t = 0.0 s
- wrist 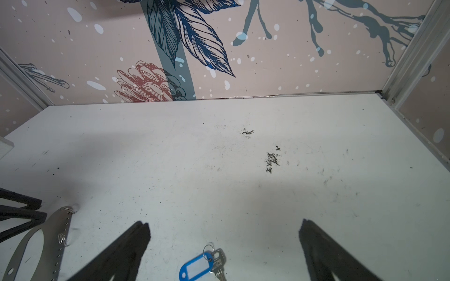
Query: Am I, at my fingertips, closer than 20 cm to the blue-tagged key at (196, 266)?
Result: Yes.
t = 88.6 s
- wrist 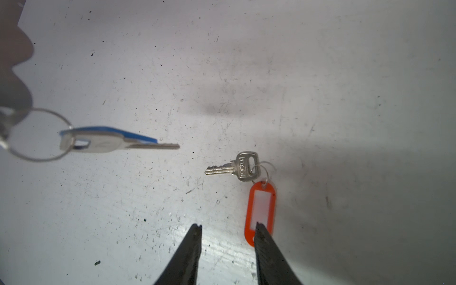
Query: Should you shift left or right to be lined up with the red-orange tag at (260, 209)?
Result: Right.
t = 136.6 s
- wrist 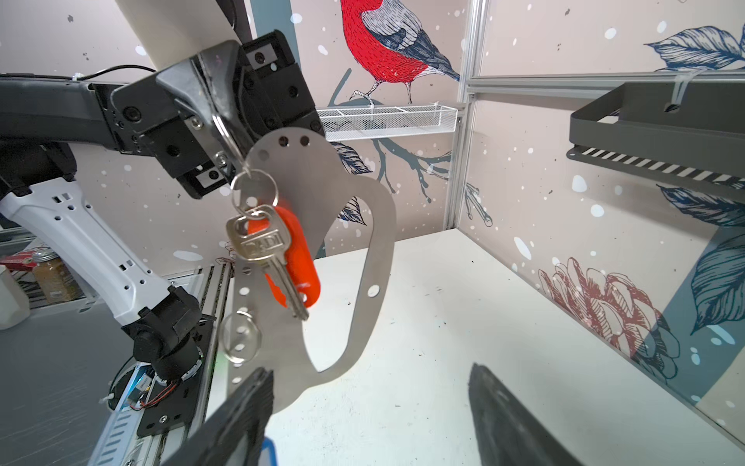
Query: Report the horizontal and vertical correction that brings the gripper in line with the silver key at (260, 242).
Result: 4.4 cm left and 3.5 cm up.
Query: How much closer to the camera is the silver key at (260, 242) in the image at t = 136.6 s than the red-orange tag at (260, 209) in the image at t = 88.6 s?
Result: 2.8 cm.
